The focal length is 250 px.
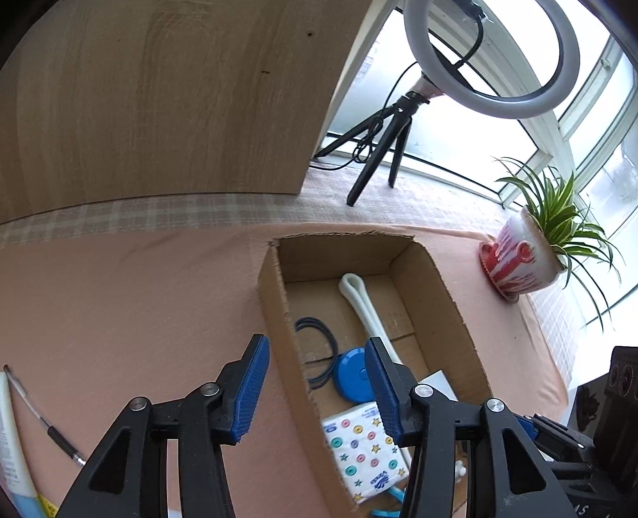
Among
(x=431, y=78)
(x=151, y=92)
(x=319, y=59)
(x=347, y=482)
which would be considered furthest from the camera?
(x=431, y=78)

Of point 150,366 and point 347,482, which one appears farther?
point 150,366

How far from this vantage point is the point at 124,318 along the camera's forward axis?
16.1cm

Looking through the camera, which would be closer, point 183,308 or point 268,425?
point 268,425

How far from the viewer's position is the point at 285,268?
0.733ft

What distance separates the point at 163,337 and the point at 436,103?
624mm

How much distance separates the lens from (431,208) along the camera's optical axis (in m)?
0.479

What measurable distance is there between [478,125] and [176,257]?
73.7cm

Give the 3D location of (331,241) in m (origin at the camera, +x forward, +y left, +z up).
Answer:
(0.218, -0.011, 0.015)

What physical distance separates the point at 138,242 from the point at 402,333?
0.290m

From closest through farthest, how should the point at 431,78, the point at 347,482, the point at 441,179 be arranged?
the point at 347,482 < the point at 431,78 < the point at 441,179

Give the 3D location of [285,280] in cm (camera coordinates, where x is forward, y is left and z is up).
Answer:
(23.5, 3.1, -2.0)

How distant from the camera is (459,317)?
0.218 metres

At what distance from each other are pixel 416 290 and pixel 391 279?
3.8 cm

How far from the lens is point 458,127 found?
20.09 inches

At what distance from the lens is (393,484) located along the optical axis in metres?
0.124

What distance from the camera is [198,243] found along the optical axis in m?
0.231

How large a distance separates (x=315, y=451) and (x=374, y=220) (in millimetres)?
312

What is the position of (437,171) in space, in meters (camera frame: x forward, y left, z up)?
(0.597, -0.316, 0.239)

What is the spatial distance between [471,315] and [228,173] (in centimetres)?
39.1

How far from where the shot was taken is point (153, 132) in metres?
0.194

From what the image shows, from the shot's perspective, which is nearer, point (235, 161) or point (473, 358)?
point (473, 358)

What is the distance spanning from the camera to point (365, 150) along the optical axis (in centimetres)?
34.8
